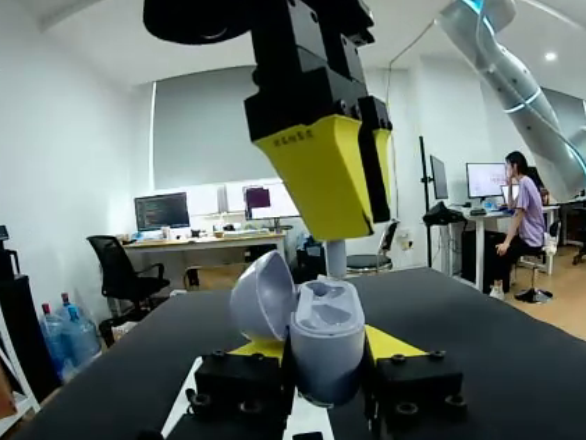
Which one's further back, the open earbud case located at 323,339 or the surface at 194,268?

the surface at 194,268

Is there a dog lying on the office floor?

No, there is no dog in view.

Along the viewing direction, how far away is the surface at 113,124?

8.3 feet

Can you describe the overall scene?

A robot gripper with yellow fingers hangs over a dark work surface, where black jaws hold a small, pale, open case. Behind it is a white-walled office with desks, monitors and chairs. A person sits at a desk on the right, near a white robot arm.

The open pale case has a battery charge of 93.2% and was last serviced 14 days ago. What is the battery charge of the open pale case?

Its battery charge is 93.2%.

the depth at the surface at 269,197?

8.5 feet

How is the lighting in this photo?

The room is brightly lit, with the white walls and ceiling looking very pale.

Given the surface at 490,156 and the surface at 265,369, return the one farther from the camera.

the surface at 490,156

